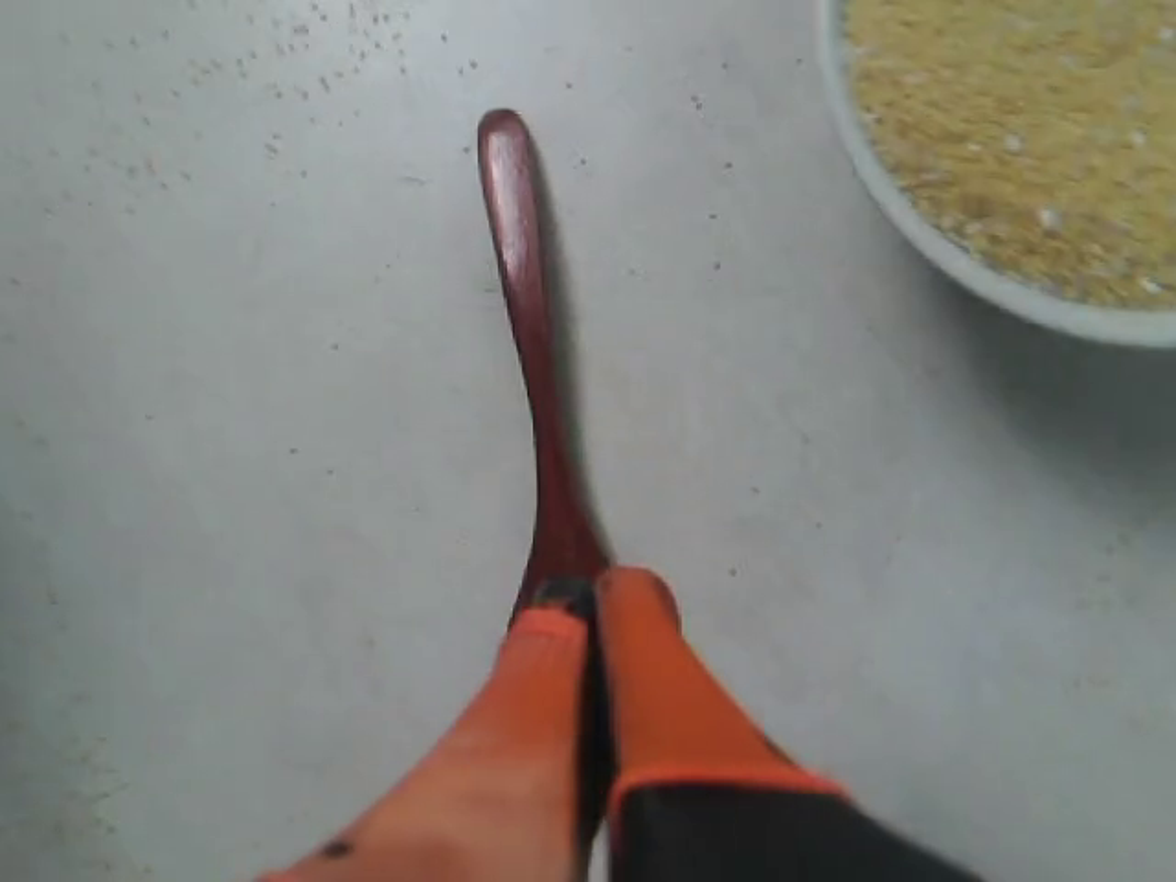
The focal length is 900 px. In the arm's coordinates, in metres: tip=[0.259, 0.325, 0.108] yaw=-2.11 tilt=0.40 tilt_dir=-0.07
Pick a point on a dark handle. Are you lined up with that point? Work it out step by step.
Dark handle: pixel (565, 546)
Spot straight below the gripper: (666, 533)
Gap right in the picture: about -0.026 m
Gap up in the picture: about -0.004 m
Picture right, in the arm's axes = (cos(yaw), sin(yaw)) = (cos(-2.11), sin(-2.11)) = (-0.513, -0.858)
Picture up, in the arm's axes = (-sin(yaw), cos(yaw)) = (0.858, -0.513)
Move = gap right * picture right + gap up * picture up = -0.026 * (-0.513, -0.858) + (-0.004) * (0.858, -0.513) = (0.010, 0.024) m
Target = tip + move = (0.259, 0.325) + (0.010, 0.024) = (0.269, 0.349) m
Distance to move = sqrt(0.010^2 + 0.024^2) = 0.026 m
Lined up (within 0.02 m)? 0.026 >= 0.02, so no
